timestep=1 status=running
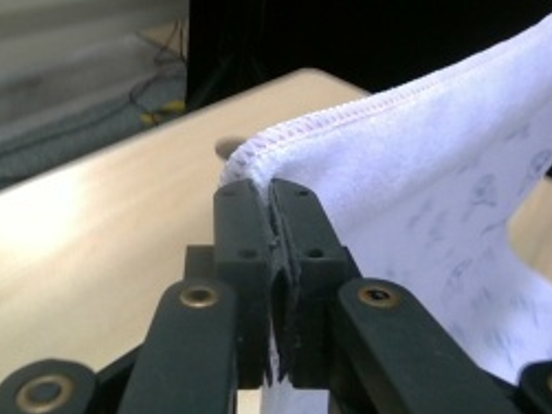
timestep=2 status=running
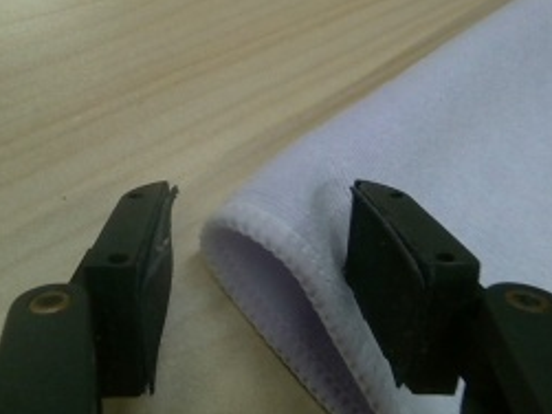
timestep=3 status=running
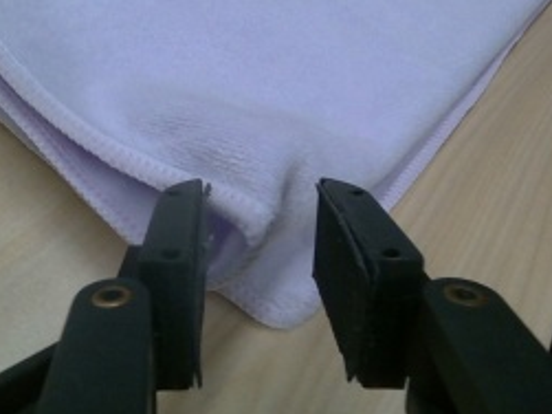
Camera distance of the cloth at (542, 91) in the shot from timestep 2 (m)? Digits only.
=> 0.19
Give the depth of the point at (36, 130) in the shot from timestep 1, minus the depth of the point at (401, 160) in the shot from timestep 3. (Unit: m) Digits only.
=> 1.41
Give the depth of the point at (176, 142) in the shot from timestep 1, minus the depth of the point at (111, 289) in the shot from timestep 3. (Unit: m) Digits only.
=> 0.46
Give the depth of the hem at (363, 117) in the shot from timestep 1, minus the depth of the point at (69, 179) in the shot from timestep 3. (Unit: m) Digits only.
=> 0.03
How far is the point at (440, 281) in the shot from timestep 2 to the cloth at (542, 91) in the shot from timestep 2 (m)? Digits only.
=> 0.15
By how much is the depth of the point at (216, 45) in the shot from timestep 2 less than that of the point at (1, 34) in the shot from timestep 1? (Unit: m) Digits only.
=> 1.20
